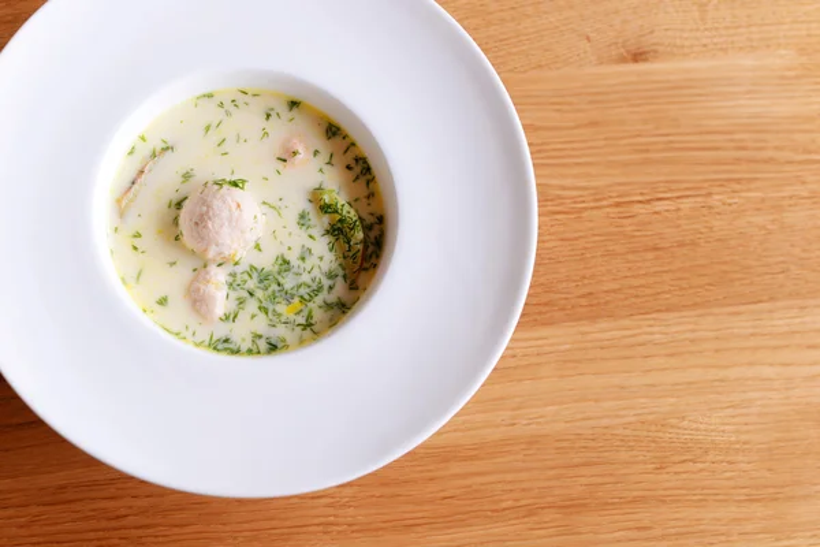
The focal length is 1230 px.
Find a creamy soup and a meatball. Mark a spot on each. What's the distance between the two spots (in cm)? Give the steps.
Creamy soup: at (246, 223), depth ≈ 58.3 cm
Meatball: at (220, 223), depth ≈ 57.3 cm
Gap across the image ≈ 1.1 cm
Depth gap = 58.3 - 57.3 = 1.0 cm
Straight-line distance = √(gap across the image² + depth gap²) = √(1.1² + 1.0²) = 1.5 cm
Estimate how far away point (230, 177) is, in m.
0.60
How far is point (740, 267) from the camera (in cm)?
66.6
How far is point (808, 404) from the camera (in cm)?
66.6
